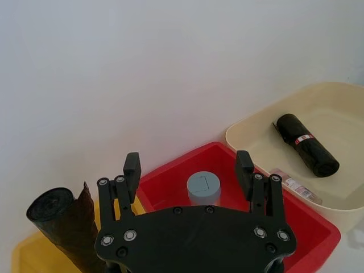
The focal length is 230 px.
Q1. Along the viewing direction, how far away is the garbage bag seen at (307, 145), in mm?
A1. 434

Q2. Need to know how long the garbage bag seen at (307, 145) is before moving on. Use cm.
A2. 16.1

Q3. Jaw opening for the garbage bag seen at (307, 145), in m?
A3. 0.045

